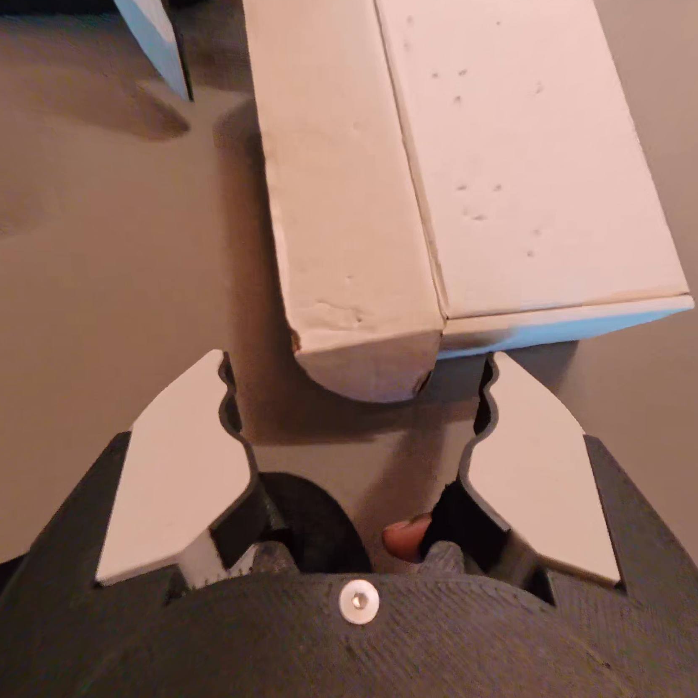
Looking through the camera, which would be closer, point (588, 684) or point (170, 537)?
point (588, 684)

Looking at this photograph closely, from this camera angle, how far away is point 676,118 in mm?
226

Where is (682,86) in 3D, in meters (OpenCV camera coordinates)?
(0.227, -0.177, 0.234)

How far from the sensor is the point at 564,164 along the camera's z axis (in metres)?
0.133

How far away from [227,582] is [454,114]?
160 millimetres

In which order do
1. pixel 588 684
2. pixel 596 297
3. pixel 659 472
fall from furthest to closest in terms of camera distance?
pixel 659 472 > pixel 596 297 > pixel 588 684

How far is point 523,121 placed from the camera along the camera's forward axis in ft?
0.445

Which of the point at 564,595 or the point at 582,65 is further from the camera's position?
the point at 582,65

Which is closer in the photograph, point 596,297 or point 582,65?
point 596,297

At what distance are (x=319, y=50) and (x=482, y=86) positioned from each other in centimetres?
6.4

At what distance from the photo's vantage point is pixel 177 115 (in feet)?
0.581

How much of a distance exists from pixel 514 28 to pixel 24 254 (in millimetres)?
226

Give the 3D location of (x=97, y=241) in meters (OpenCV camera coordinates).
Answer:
(-0.111, -0.046, 0.157)

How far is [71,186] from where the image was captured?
161 millimetres

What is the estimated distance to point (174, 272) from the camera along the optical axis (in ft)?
0.520

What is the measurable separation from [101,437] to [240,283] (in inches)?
3.39

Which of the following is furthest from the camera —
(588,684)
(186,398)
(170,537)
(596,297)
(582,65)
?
(582,65)

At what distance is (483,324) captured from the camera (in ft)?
0.372

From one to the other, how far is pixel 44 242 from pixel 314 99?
129mm

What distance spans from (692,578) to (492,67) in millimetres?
174

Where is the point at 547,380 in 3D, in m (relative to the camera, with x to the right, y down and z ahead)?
(0.103, 0.017, 0.171)

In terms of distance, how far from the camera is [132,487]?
0.231ft

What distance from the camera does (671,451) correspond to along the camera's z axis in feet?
0.558
